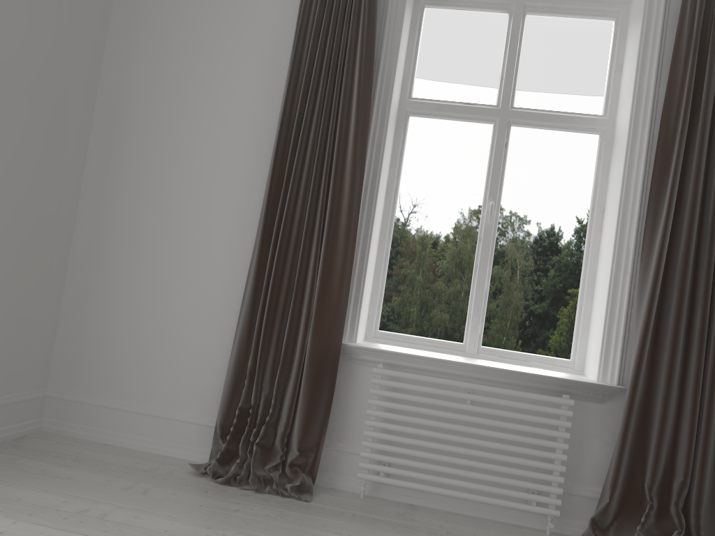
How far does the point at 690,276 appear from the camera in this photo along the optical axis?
104 inches

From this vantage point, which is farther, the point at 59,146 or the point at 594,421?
the point at 59,146

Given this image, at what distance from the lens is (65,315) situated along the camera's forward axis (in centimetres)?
318

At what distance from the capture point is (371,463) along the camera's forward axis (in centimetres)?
279

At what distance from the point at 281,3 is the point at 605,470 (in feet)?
8.87

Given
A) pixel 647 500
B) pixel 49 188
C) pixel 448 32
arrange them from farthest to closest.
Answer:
1. pixel 448 32
2. pixel 49 188
3. pixel 647 500

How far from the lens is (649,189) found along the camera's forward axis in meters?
2.79

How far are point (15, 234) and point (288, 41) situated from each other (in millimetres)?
1576

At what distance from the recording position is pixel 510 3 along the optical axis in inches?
129

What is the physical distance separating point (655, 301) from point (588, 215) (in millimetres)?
703

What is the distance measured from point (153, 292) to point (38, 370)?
0.69 meters

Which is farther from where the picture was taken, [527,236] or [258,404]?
[527,236]

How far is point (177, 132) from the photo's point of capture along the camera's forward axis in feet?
10.4

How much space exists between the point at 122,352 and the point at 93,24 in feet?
5.46

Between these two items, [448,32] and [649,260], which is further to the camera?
[448,32]

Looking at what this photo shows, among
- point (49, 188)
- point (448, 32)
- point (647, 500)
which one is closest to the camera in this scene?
point (647, 500)

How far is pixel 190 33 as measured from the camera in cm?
318

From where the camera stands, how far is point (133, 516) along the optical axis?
2.23 m

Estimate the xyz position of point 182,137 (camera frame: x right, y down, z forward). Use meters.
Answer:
(-0.89, -0.66, 3.15)

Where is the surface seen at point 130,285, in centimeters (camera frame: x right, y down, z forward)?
(-115, 9, 313)

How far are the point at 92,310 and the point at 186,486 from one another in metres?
1.08

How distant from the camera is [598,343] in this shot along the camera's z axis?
2.86 meters

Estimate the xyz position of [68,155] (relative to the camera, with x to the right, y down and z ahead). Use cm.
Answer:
(-143, -56, 308)
